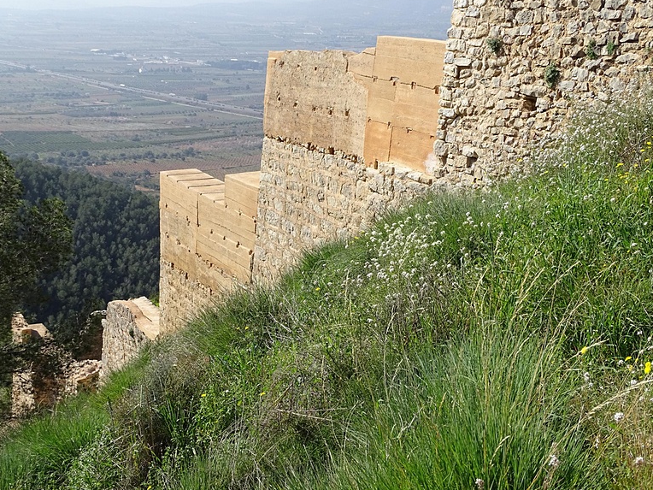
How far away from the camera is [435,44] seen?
21.0 feet

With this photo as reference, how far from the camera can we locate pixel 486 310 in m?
3.26

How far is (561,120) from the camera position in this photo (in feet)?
17.8

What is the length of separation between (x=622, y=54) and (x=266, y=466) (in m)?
3.86

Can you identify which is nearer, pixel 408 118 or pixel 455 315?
pixel 455 315

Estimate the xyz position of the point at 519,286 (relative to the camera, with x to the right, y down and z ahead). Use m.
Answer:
(0.95, 0.21, 3.35)

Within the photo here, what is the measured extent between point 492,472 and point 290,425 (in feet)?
5.12

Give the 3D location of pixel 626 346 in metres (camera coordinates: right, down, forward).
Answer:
(1.28, 0.43, 2.90)

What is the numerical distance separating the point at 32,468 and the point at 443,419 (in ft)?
12.2

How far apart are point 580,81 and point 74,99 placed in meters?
68.4

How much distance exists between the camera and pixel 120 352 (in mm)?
11832

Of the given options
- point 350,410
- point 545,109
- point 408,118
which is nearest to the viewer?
point 350,410

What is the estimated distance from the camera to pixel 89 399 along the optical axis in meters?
6.80

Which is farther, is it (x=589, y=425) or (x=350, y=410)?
(x=350, y=410)

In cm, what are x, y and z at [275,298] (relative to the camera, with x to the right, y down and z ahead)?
(-40, 42, 537)

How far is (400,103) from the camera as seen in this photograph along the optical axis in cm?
683

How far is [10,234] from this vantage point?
9.57m

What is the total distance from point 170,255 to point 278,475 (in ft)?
26.6

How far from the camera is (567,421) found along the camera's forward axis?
93.3 inches

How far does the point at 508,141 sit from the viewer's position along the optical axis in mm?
5838

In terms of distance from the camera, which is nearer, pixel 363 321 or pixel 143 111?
pixel 363 321

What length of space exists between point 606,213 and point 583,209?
0.43 ft

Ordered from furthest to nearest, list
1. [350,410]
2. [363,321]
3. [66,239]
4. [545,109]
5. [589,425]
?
[66,239] → [545,109] → [363,321] → [350,410] → [589,425]
